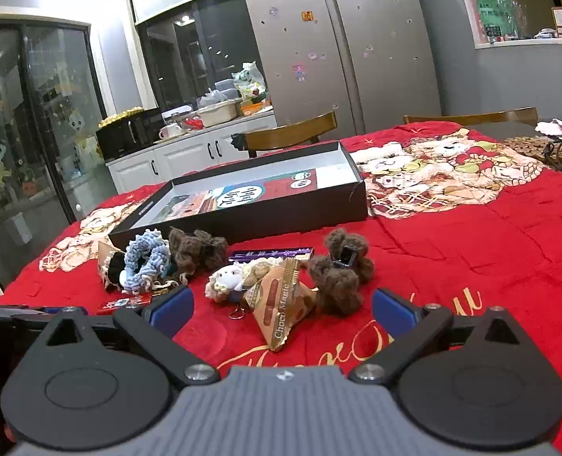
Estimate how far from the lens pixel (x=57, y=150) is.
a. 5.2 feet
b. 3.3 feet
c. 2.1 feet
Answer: a.
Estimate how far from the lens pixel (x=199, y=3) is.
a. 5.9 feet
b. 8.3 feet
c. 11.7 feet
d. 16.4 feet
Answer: a.
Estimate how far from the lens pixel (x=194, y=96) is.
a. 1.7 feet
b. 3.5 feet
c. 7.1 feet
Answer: c.
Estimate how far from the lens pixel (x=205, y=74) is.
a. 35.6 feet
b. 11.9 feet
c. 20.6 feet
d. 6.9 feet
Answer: d.
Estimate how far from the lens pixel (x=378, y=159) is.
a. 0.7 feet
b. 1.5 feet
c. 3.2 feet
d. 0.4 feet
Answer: b.
